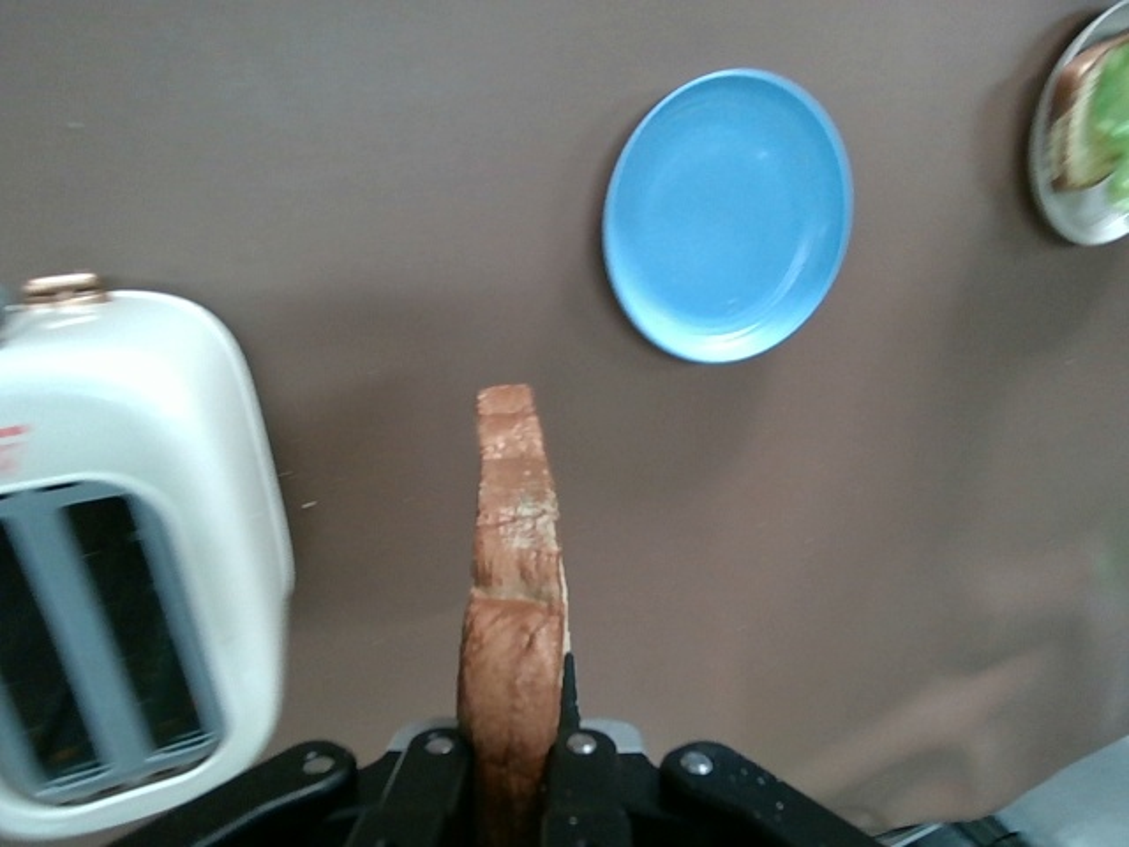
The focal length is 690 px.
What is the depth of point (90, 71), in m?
0.350
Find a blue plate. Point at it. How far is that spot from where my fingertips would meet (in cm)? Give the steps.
Where the fingertips would meet: pixel (528, 689), depth ≈ 16.4 cm
Blue plate: pixel (727, 210), depth ≈ 49.7 cm
Forward = object depth - fingertip depth = 49.7 - 16.4 = 33.3 cm
Right of the fingertips ≈ 12.5 cm
Down from the fingertips ≈ -22.3 cm
Total distance = √(forward² + right² + down²) = √(33.3² + 12.5² + (-22.3)²) = 42.0 cm
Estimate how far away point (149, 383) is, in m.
0.266
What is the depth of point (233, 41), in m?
0.367
